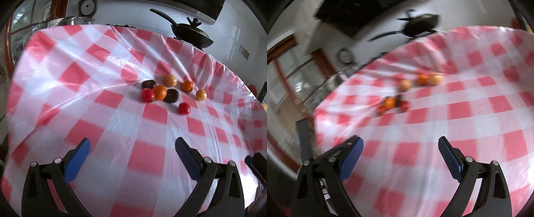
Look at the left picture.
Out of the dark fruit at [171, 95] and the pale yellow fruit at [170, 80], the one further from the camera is the pale yellow fruit.
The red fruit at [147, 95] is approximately 33 mm in width.
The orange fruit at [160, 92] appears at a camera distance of 249 mm.
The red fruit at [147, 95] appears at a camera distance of 236 mm.
